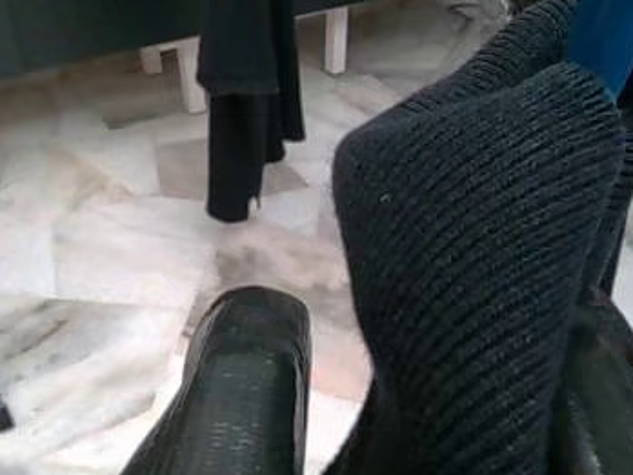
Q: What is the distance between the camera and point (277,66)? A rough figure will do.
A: Around 109 cm
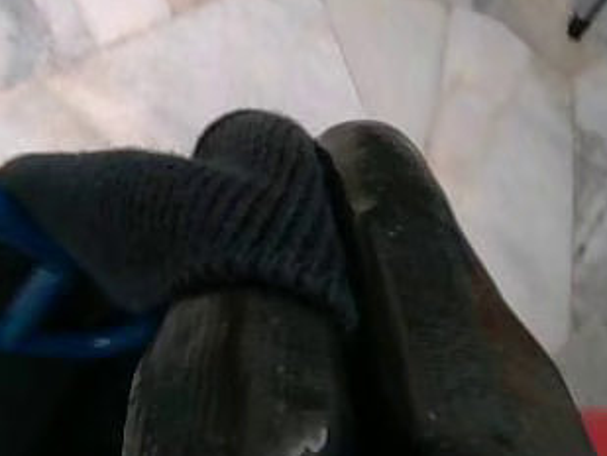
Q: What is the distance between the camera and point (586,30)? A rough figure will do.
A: Around 130 cm
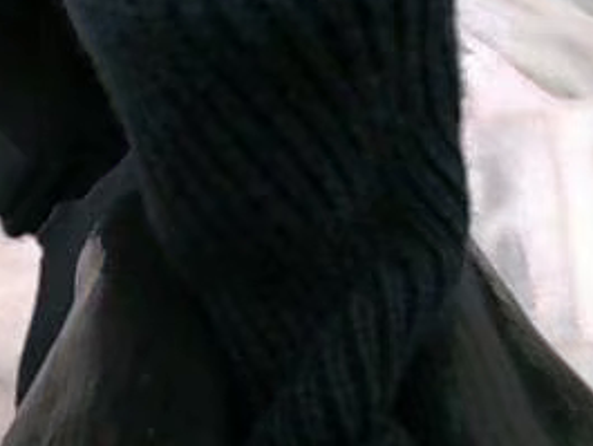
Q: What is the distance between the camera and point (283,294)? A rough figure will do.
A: Around 6 cm
